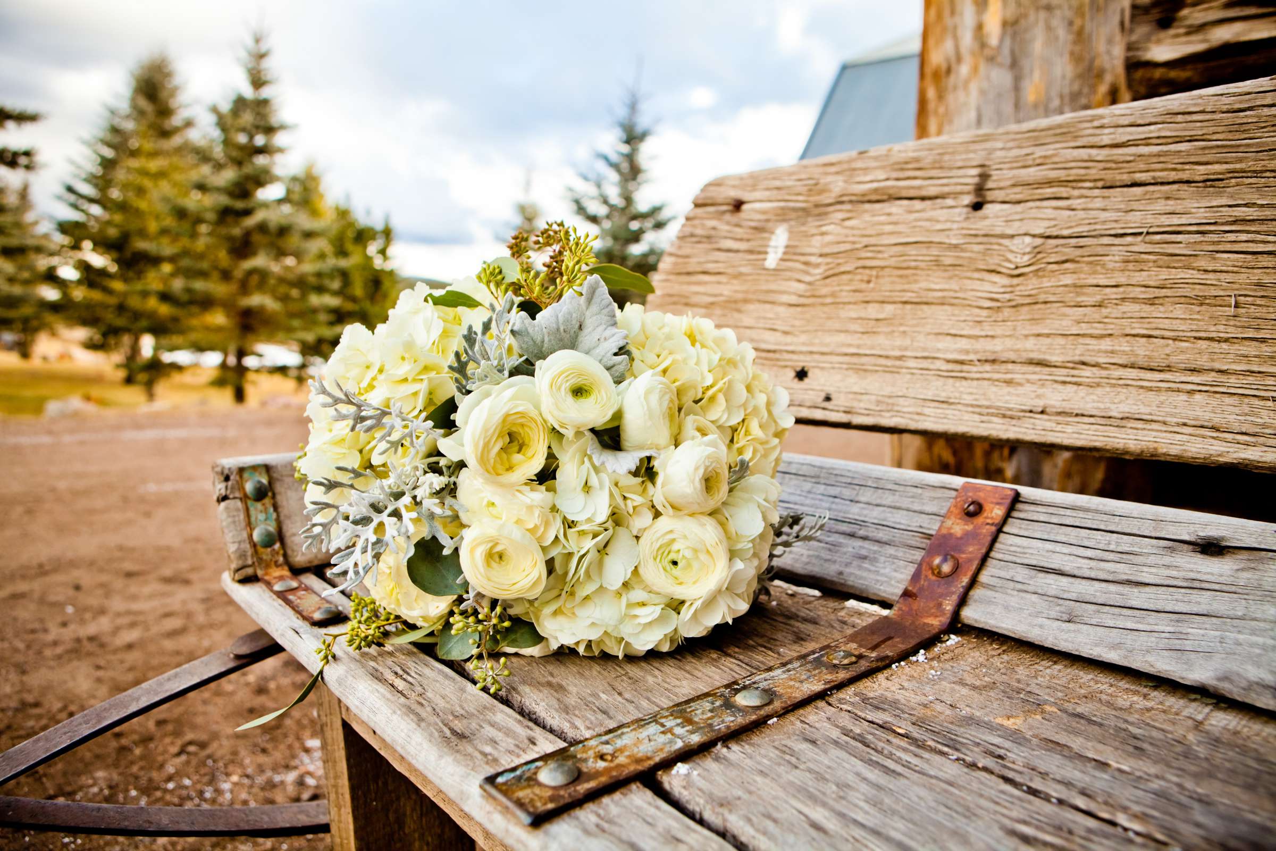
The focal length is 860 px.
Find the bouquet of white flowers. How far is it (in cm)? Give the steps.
Location: (543, 466)
Opposite edges: (297, 462), (772, 474)
Apparent size = √((772 - 297)² + (474 - 462)²) = 475 px
Actual size ≈ 26.7 cm
Distance = focal length · actual size / apparent size = 860 · 26.7 / 475 = 48.3 cm
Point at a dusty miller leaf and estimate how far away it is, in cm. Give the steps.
Location: (577, 330)
Opposite edges: (511, 325), (624, 332)
Apparent size = √((624 - 511)² + (332 - 325)²) = 113 px
Actual size ≈ 6.5 cm
Distance = focal length · actual size / apparent size = 860 · 6.5 / 113 = 49.5 cm
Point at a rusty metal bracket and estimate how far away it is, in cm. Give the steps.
Location: (773, 682)
Opposite edges: (521, 816), (1015, 498)
Apparent size = √((1015 - 521)² + (816 - 498)²) = 588 px
Actual size ≈ 29.4 cm
Distance = focal length · actual size / apparent size = 860 · 29.4 / 588 = 43.0 cm
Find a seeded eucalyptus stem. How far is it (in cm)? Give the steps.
Location: (484, 642)
Opposite edges: (479, 606), (492, 693)
Apparent size = √((492 - 479)² + (693 - 606)²) = 88 px
Actual size ≈ 4.8 cm
Distance = focal length · actual size / apparent size = 860 · 4.8 / 88 = 46.9 cm
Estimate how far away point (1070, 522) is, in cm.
52.1
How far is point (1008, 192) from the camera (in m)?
0.66
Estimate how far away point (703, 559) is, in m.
0.47
